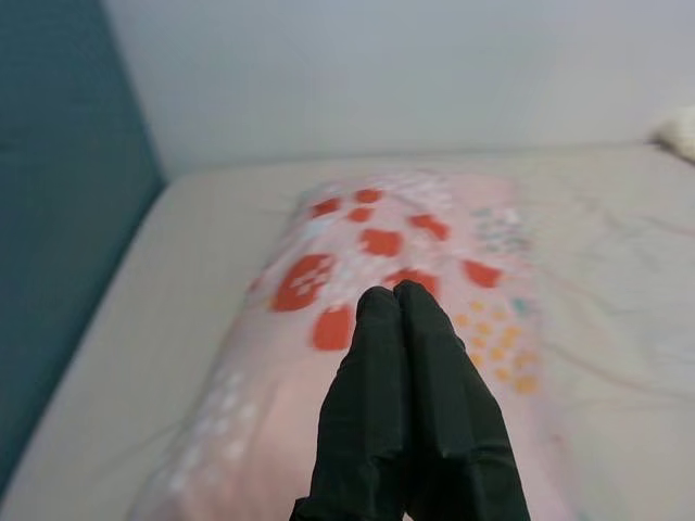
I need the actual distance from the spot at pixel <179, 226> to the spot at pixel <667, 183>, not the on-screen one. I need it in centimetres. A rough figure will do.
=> Looks like 102 cm.
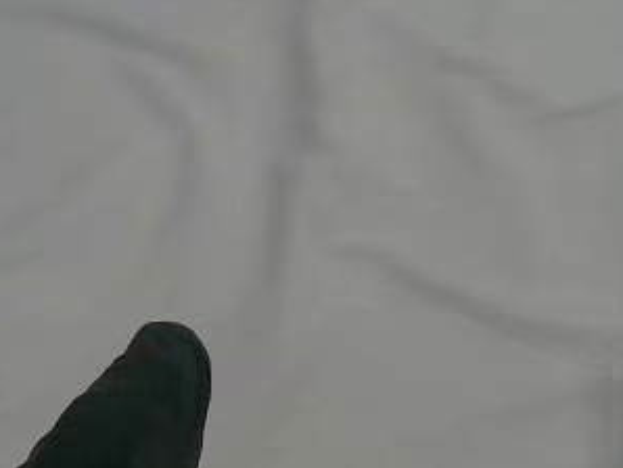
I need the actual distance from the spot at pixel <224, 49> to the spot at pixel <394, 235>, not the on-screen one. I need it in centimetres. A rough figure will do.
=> Looks like 17 cm.
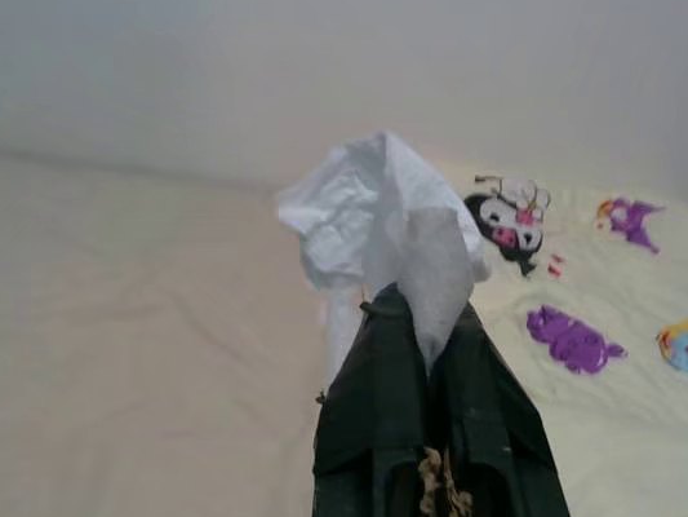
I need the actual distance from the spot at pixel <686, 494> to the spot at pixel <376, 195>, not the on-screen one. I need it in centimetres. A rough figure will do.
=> Looks like 46 cm.
